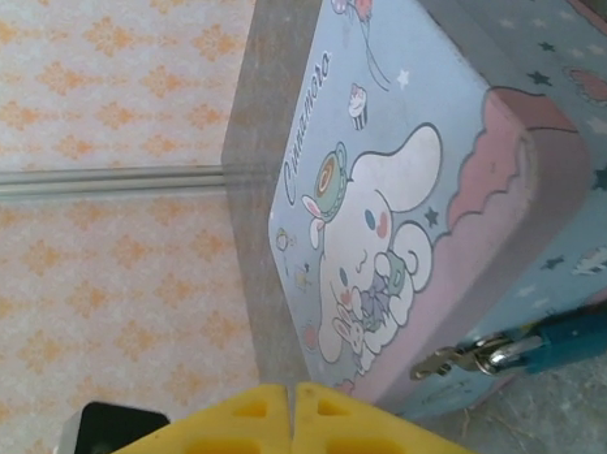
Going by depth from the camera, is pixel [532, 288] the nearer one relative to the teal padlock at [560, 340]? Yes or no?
Yes.

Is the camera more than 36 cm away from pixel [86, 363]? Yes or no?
Yes.

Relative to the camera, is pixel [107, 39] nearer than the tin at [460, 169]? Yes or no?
No.

